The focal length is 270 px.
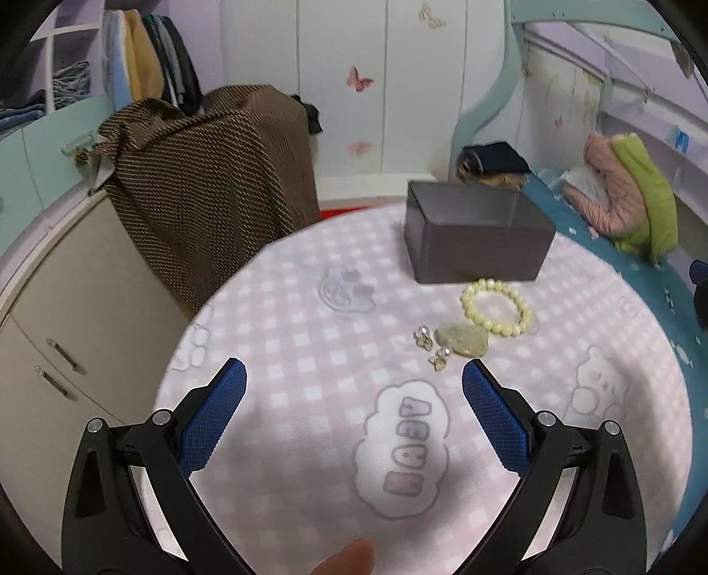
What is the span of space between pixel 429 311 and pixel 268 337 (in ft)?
0.453

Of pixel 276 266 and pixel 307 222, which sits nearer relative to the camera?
pixel 276 266

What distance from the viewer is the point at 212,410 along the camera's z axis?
7.7 centimetres

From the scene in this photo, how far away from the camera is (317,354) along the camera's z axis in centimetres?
20.1

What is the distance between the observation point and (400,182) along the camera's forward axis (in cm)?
122.9

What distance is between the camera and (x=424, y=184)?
0.900ft

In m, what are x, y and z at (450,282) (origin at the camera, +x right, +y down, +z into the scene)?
(0.093, -0.002, 0.253)

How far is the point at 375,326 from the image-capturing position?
22.0 cm

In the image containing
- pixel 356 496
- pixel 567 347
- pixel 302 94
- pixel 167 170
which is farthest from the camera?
pixel 302 94

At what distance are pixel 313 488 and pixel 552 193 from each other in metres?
1.613

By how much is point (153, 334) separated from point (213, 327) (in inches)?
27.17

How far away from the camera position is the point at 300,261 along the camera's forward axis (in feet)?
0.935

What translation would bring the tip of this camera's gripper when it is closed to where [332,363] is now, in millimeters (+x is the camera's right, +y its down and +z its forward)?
(-16, 24, 65)

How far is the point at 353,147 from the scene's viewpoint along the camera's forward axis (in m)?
1.228

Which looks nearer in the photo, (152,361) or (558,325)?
(558,325)

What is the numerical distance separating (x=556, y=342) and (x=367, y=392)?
0.178 meters

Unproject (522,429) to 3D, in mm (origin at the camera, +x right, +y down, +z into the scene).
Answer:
(51, 44, 62)

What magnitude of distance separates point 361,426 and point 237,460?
0.087 meters

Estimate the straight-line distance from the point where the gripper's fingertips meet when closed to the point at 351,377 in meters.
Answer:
0.065

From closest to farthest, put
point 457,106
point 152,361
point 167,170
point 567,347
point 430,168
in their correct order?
point 567,347, point 167,170, point 152,361, point 457,106, point 430,168

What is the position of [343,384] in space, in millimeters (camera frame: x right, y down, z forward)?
(-8, 71, 183)

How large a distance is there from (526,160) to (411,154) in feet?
2.466

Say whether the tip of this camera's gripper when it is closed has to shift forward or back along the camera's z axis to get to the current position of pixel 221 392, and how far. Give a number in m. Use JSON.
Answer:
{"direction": "back", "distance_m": 0.044}

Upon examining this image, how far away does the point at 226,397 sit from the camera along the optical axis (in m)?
0.090

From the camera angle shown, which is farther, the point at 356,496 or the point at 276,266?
the point at 276,266

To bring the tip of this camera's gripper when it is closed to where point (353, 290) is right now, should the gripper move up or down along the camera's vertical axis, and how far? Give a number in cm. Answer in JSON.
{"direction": "up", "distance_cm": 2.9}

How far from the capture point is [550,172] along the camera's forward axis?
120.7 centimetres
